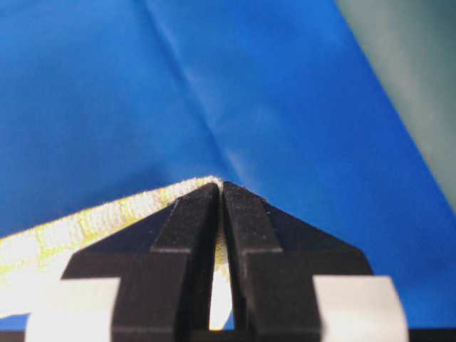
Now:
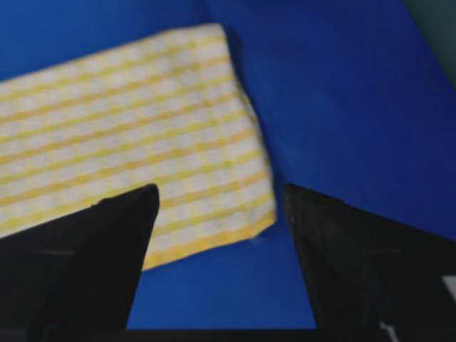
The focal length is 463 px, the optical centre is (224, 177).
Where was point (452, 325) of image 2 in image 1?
on the gripper
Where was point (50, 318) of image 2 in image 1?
on the gripper
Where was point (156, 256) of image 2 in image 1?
hidden
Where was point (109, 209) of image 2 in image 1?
on the gripper
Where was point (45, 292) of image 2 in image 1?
on the gripper
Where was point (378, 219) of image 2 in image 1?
on the gripper
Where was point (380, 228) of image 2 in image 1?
on the gripper
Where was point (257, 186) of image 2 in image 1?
hidden
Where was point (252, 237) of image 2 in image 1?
hidden
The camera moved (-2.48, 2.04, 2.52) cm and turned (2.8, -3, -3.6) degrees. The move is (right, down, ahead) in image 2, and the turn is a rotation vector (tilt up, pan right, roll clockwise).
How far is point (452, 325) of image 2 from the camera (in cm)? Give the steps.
In image 1: it moves with the camera, so can't triangulate
Estimated depth: about 7.8 cm
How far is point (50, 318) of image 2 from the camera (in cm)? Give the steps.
In image 1: it moves with the camera, so can't triangulate
Estimated depth: about 7.7 cm
